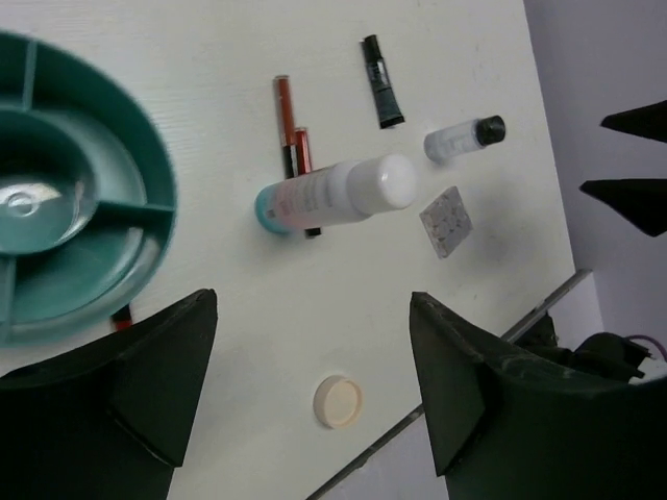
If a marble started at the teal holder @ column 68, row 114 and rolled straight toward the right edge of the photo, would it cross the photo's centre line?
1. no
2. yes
2
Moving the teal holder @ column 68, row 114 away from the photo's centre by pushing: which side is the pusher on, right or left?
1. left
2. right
2
